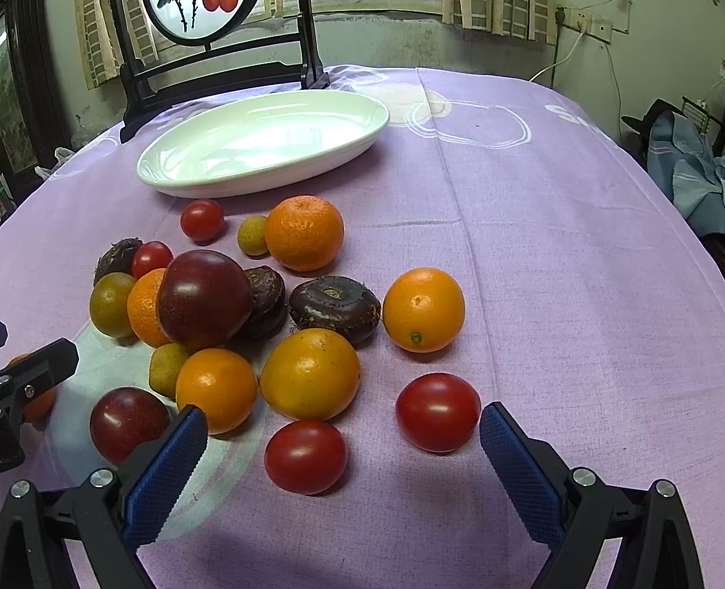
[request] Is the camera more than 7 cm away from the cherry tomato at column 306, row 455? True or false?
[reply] True.
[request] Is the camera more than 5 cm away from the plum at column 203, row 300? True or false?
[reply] True.
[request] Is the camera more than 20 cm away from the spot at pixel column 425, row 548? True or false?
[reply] False.
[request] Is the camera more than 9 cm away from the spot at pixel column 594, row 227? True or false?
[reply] True.
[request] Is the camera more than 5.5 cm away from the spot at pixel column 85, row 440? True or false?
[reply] True.
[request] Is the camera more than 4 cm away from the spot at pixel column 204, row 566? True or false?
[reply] True.
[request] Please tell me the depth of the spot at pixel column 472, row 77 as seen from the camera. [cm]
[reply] 48.0 cm.
